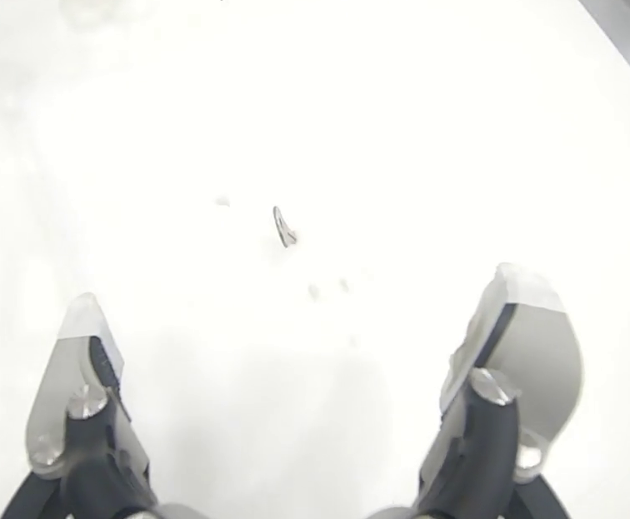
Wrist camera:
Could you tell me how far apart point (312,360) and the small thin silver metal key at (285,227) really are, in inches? 2.7 in
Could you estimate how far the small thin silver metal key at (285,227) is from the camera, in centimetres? 20.5 cm
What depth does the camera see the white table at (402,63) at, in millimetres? 283 mm
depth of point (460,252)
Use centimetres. 23.4 cm
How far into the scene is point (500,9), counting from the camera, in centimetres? 34.6 cm
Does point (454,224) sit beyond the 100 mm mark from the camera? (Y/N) Y
